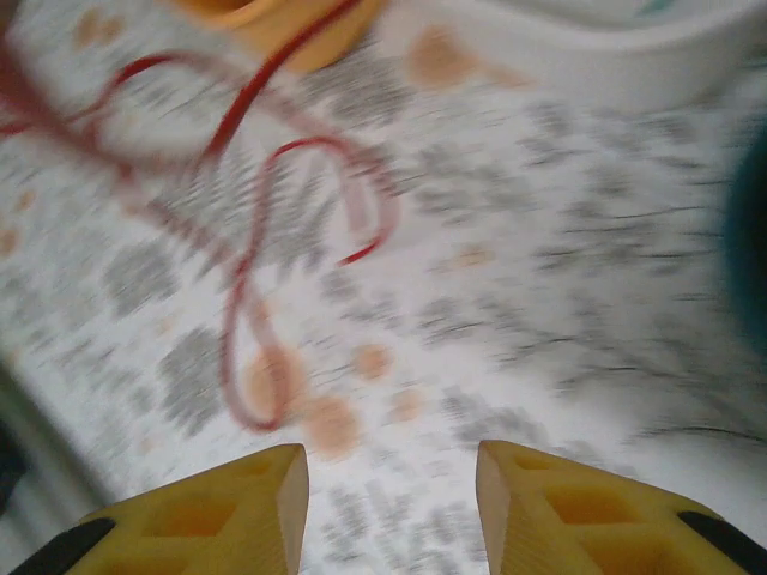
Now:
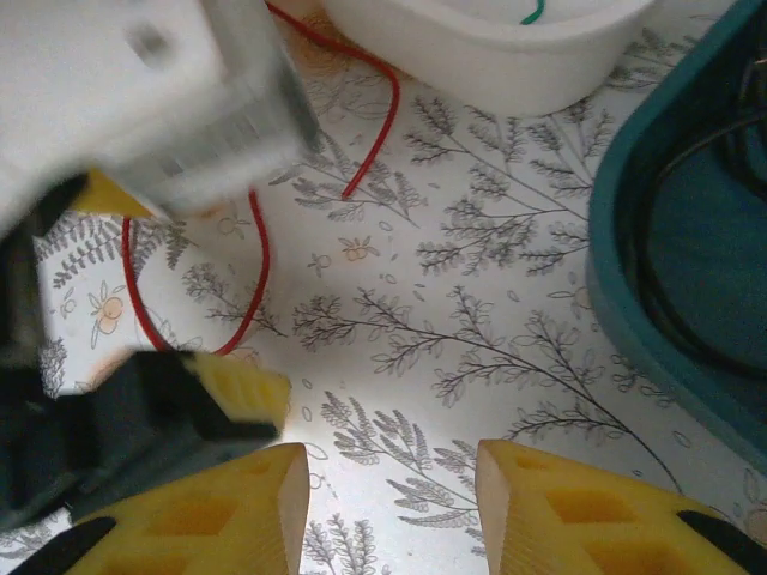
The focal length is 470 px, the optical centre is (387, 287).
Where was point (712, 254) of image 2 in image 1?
out of view
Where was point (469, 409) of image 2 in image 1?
[588, 410]
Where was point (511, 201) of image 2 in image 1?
[635, 201]
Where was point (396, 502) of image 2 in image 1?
hidden
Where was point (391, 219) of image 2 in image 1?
[509, 224]
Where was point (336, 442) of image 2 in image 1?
[457, 434]
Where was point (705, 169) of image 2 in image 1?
out of view
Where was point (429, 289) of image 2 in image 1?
[548, 291]
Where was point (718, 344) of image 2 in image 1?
out of view
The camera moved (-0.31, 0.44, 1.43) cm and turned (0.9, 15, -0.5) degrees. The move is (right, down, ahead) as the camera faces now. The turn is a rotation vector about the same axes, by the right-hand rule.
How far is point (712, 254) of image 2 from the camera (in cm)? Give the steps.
In image 1: out of view, so can't triangulate
Depth by eye ≈ 17.1 cm
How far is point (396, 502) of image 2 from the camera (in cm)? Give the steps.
In image 1: hidden, so can't triangulate
Depth by eye ≈ 17.7 cm
